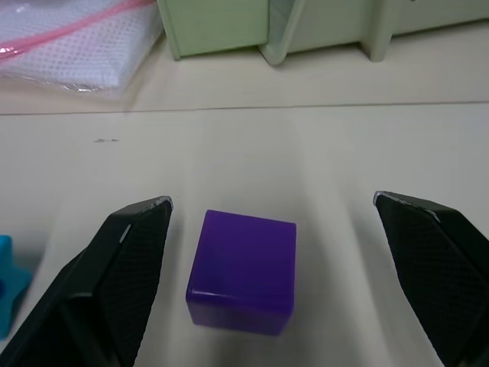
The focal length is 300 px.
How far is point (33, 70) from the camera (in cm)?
19.1
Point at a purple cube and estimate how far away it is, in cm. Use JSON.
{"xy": [243, 271], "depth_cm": 8.7}
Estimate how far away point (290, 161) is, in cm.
15.9
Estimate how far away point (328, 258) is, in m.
0.121
